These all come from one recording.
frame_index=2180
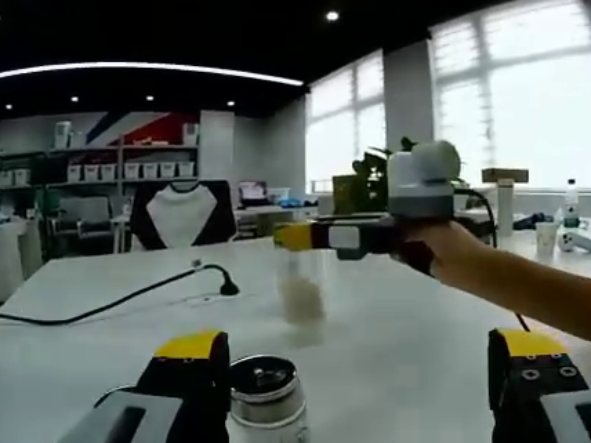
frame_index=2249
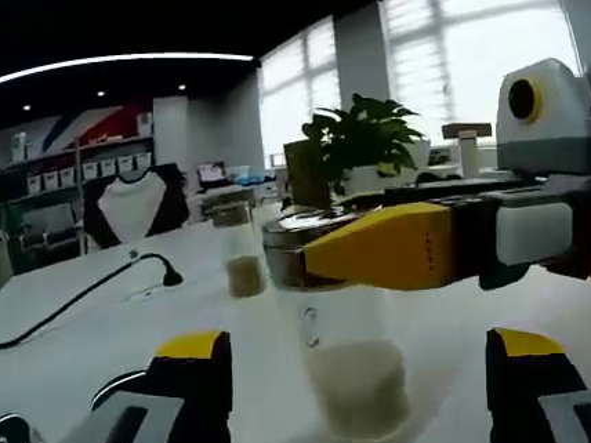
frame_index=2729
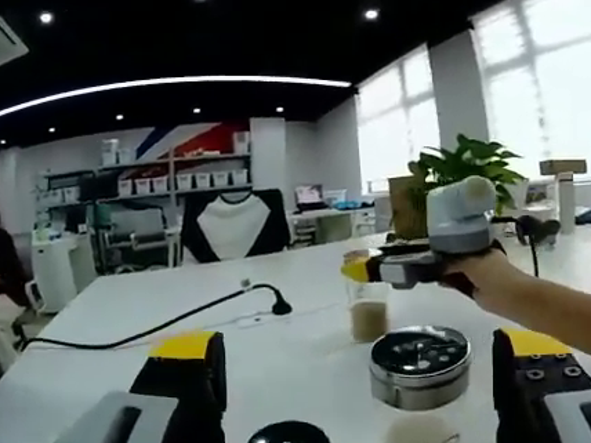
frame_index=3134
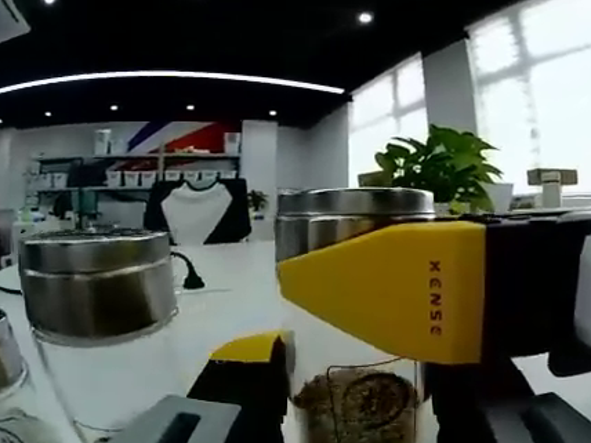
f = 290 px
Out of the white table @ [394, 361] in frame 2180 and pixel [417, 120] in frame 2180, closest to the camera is the white table @ [394, 361] in frame 2180.
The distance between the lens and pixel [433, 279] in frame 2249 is 0.08 meters.
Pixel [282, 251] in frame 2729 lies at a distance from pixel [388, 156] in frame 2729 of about 2.98 meters.
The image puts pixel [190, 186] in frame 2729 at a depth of 4.72 meters.
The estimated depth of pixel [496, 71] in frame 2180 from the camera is 1.80 meters.
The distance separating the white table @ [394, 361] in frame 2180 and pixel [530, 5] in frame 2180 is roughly 2.88 meters.
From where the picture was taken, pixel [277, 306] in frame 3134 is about 0.37 meters away.
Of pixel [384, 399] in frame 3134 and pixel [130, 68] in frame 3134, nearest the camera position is pixel [384, 399] in frame 3134.
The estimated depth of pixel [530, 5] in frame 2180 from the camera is 1.32 meters.
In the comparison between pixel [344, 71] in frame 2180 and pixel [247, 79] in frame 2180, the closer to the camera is pixel [344, 71] in frame 2180.
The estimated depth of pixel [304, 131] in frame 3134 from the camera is 5.51 meters.
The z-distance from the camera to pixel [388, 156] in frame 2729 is 3.65 meters.
